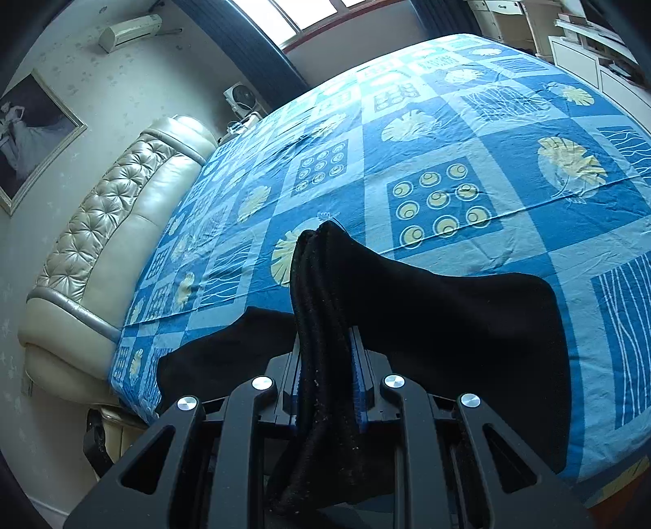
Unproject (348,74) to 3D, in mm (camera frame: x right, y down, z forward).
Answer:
(102, -1055, 1016)

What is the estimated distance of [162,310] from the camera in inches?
26.05

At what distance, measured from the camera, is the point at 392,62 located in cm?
81.3

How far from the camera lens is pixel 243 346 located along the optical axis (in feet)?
1.131

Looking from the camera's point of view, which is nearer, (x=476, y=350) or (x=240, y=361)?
(x=476, y=350)

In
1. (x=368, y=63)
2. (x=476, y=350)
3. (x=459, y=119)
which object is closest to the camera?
(x=476, y=350)

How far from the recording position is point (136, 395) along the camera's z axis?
51.2 centimetres

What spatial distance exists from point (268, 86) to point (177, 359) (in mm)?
2984

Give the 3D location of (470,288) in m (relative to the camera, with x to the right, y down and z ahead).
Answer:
(0.129, 0.015, 0.203)

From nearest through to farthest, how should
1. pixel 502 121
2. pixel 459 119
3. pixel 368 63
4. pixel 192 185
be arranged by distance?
pixel 502 121, pixel 459 119, pixel 368 63, pixel 192 185

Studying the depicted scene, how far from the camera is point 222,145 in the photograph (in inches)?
64.46

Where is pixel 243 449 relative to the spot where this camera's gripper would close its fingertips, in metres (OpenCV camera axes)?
(-0.022, 0.007, -0.082)

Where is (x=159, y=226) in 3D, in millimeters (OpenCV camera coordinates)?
(-947, -258, 1141)

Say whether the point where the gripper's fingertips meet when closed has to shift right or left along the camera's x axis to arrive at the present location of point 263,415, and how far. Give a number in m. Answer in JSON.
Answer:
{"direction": "left", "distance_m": 0.021}

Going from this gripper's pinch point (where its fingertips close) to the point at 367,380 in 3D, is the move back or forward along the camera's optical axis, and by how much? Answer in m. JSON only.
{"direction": "back", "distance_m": 0.052}

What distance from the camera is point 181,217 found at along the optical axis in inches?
43.26

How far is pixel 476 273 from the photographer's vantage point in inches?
9.20

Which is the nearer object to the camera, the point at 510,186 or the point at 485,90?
the point at 510,186

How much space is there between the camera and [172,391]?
36.9cm

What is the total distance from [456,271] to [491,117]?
0.348 m

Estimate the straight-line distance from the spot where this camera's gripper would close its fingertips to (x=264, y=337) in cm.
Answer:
23.0

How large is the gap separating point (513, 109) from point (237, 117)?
2720mm

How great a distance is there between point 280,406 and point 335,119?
2.652 ft

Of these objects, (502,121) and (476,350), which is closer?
(476,350)

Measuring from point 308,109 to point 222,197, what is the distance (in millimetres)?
541

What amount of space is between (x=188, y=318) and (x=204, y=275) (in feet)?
0.393

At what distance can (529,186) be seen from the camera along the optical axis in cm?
23.5
